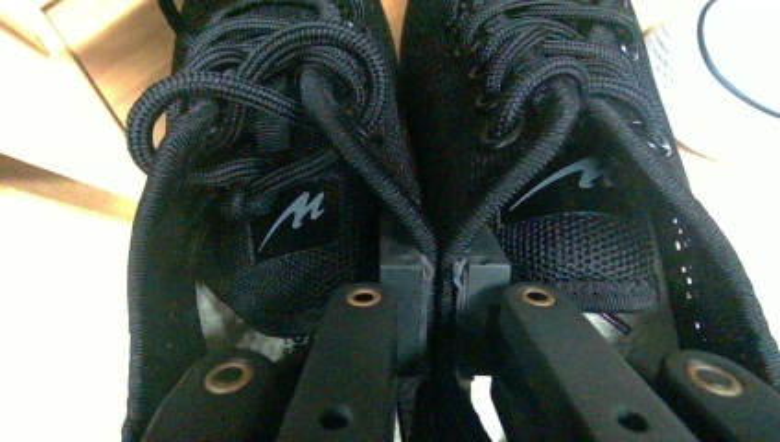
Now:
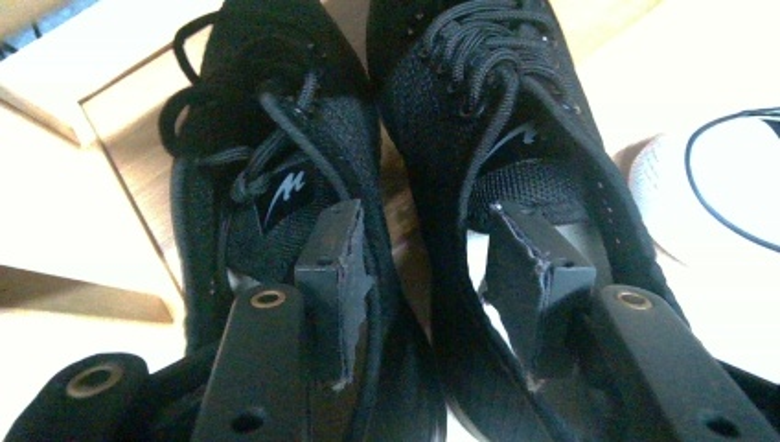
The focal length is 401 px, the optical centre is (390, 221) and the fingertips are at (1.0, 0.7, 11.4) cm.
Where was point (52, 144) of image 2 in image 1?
[17, 52]
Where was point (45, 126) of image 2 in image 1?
[5, 29]
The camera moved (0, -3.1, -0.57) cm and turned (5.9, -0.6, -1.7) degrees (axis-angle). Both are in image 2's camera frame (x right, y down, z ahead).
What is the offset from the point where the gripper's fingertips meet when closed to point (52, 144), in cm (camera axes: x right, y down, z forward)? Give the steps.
In image 1: (17, 52)
Lens distortion: small
Corrected for the turn = (17, 52) rotated by (-5.9, 0.6, 1.7) degrees = (43, 90)
Shift in y = 90 - 144 = -54 px
Pixels from centre = 90 - 221 = -131 px
Depth = (focal length * move down - pixels from centre * move ahead) / shift = (401 * (-3.1) - (-131) * (-0.57)) / (-54) = (-1243.1 - 74.67) / (-54) = -1317.77 / (-54) = 24.4 cm
Right of the camera ≈ -20.8 cm
Down from the camera ≈ -4.7 cm
Offset = (right, down, depth) - fingertips = (-20.8, -4.7, 24.4) - (1.0, 0.7, 11.4) = (-21.8, -5.4, 13.0) cm
Between the fingers? no
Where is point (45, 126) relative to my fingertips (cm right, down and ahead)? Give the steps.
In image 1: (5, 29)
Lens distortion: small
Corrected for the turn = (5, 29) rotated by (-5.9, 0.6, 1.7) degrees = (34, 69)
Shift in y = 69 - 126 = -57 px
Pixels from centre = 69 - 221 = -152 px
Depth = (focal length * move down - pixels from centre * move ahead) / shift = (401 * (-3.1) - (-152) * (-0.57)) / (-57) = (-1243.1 - 86.64) / (-57) = -1329.74 / (-57) = 23.3 cm
Right of the camera ≈ -20.3 cm
Down from the camera ≈ -5.6 cm
Offset = (right, down, depth) - fingertips = (-20.3, -5.6, 23.3) - (1.0, 0.7, 11.4) = (-21.3, -6.3, 11.9) cm
Between the fingers? no
